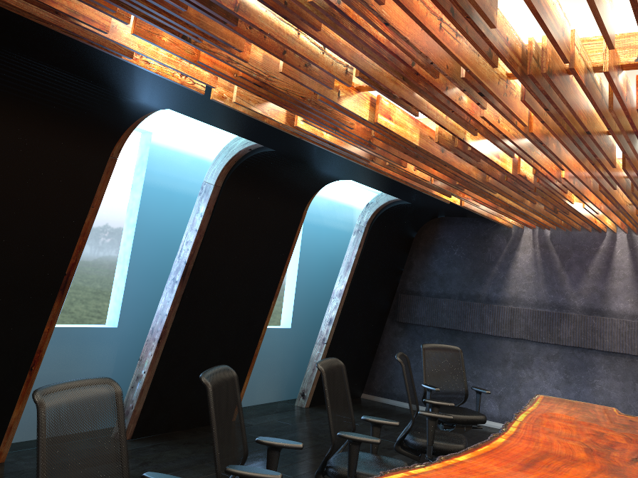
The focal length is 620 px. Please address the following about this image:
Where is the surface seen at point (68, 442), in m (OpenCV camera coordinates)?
(-1.06, 0.84, 2.83)

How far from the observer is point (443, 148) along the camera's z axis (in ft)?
17.4

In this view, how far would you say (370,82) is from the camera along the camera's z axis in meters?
3.47

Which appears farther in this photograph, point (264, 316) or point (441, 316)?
point (441, 316)

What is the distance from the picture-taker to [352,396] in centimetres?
1065

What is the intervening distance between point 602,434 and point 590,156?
2336mm

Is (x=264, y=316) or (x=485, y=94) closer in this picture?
(x=485, y=94)

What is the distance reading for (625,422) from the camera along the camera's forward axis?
6.20m

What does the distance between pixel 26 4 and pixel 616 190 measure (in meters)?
5.59

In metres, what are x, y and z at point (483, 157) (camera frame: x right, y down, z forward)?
(1.37, -0.67, 5.13)

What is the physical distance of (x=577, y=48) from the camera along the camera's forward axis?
2.98 metres

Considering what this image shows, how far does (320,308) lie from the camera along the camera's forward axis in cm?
1061

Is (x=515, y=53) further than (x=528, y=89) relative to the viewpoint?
No

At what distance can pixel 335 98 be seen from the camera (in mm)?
3944

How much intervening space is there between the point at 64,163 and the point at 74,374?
8.63 feet

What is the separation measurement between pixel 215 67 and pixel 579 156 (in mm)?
2894

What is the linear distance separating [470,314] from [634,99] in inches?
262

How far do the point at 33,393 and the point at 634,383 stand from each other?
817 centimetres

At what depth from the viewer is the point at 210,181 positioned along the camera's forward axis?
6623 millimetres

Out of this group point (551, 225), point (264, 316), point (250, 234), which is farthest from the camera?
point (551, 225)

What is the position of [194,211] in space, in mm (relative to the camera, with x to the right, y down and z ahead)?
(-1325, -295, 6692)

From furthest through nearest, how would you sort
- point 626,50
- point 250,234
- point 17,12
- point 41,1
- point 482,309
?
point 482,309 > point 250,234 > point 626,50 > point 17,12 > point 41,1

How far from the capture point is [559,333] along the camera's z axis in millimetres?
9277
